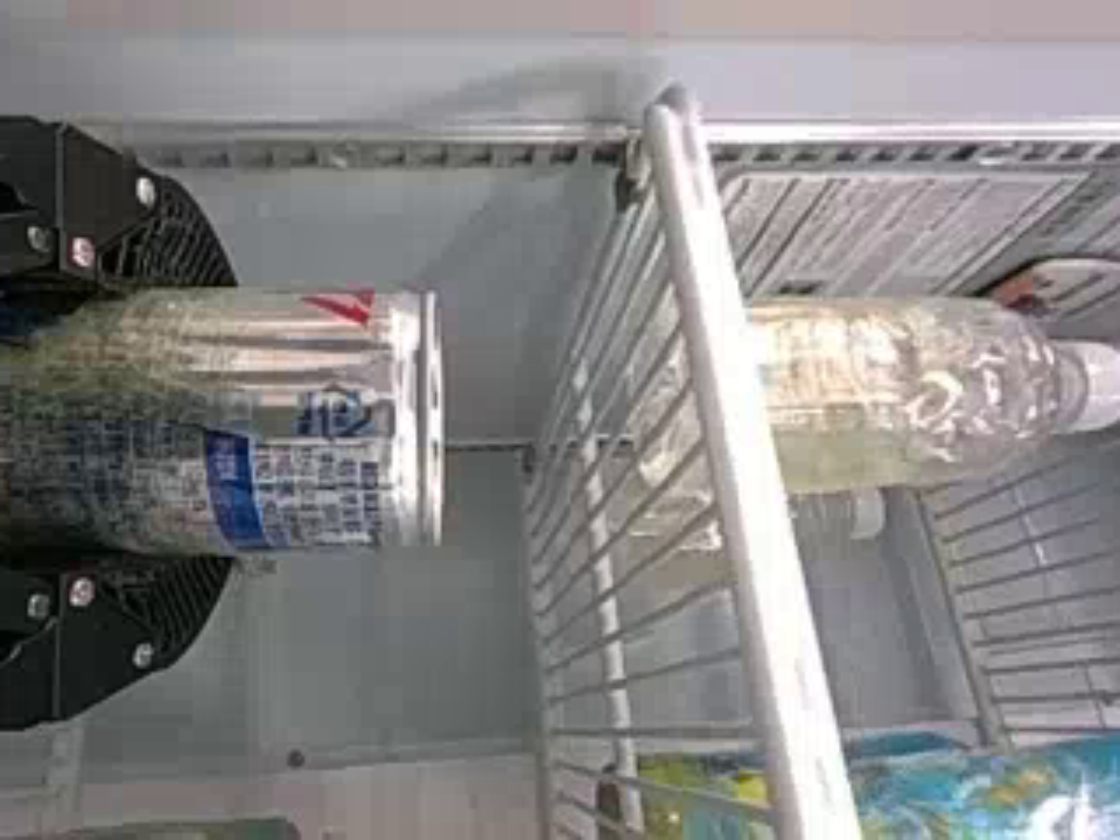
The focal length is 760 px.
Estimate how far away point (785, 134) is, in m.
0.248
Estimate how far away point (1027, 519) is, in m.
0.459
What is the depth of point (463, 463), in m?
0.528
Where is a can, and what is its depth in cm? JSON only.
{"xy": [169, 421], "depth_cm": 13.5}
